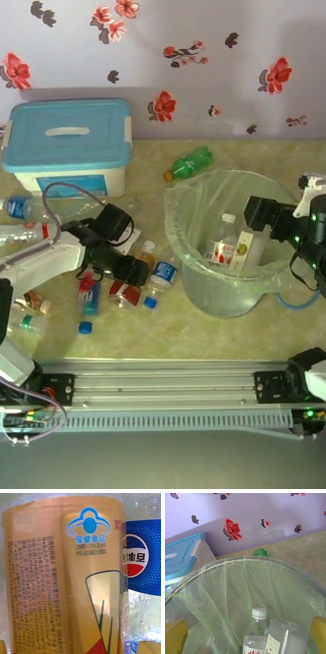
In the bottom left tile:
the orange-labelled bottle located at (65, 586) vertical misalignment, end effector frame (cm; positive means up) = +4
